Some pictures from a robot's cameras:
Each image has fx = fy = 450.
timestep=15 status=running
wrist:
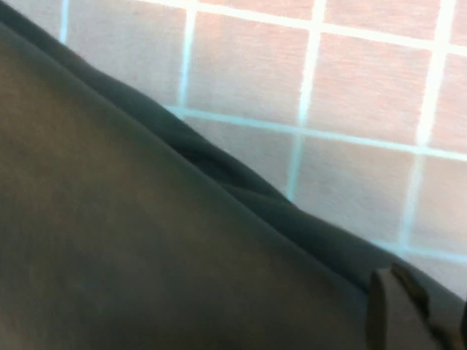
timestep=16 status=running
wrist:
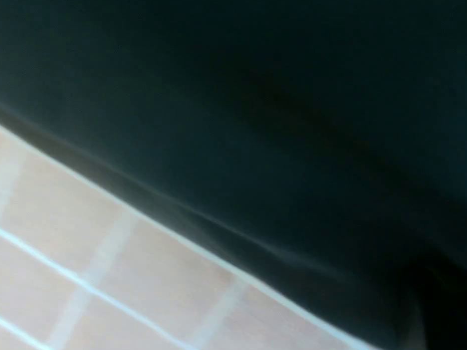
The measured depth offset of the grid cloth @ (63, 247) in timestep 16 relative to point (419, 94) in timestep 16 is six centimetres.
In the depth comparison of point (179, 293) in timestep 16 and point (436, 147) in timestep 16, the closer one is point (436, 147) in timestep 16.
